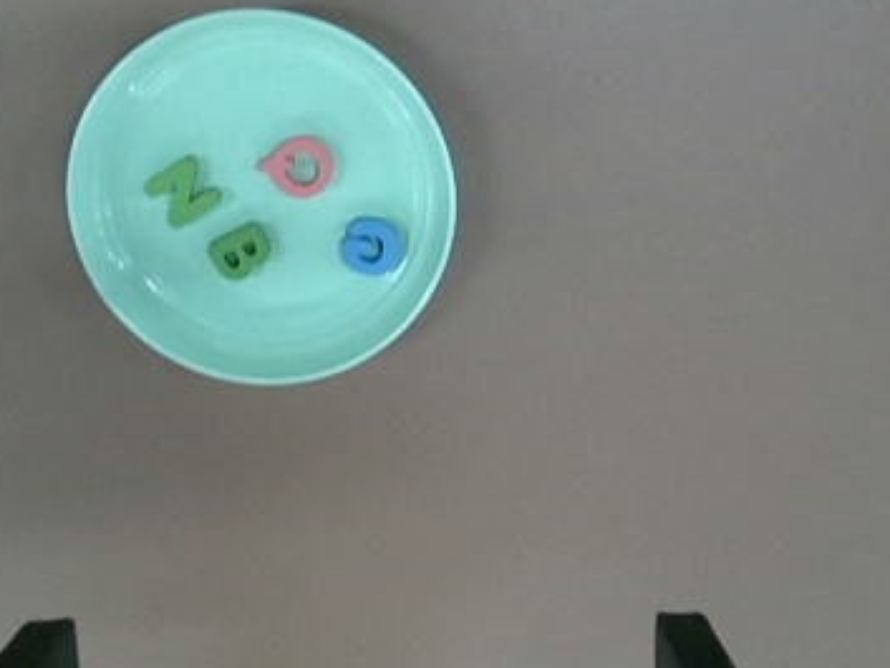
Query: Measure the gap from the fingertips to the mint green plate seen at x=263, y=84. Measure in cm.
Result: roughly 38.0 centimeters
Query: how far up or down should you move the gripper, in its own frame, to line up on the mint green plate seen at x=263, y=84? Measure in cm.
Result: up by 11.8 centimeters
